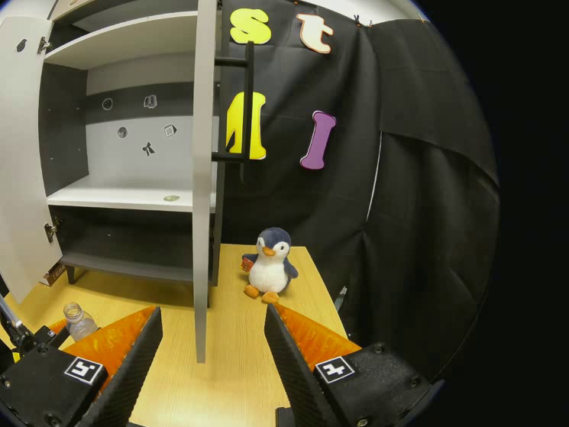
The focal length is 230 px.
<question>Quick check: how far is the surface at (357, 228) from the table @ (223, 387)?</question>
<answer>Around 1.114 m.</answer>
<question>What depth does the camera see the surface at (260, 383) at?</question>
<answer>Around 0.374 m.</answer>
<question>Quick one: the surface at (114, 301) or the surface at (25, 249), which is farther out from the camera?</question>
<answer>The surface at (114, 301).</answer>
